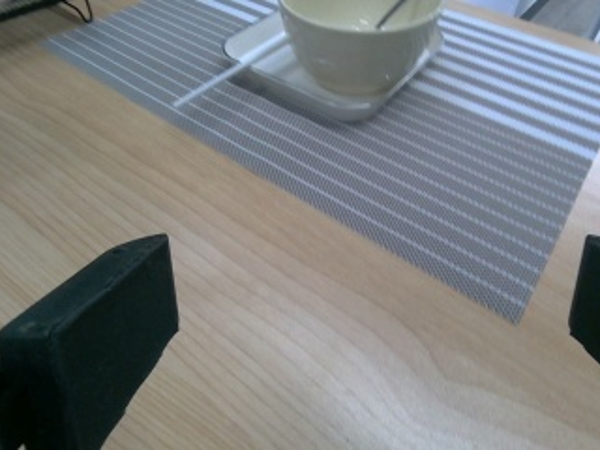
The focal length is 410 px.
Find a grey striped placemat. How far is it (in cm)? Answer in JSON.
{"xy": [450, 177], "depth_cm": 27.0}
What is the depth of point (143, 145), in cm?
28.3
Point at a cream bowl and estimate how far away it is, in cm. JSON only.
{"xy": [357, 57], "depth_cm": 26.9}
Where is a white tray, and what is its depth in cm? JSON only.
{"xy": [351, 107], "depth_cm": 28.7}
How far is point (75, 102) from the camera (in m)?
0.314
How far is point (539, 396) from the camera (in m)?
0.185
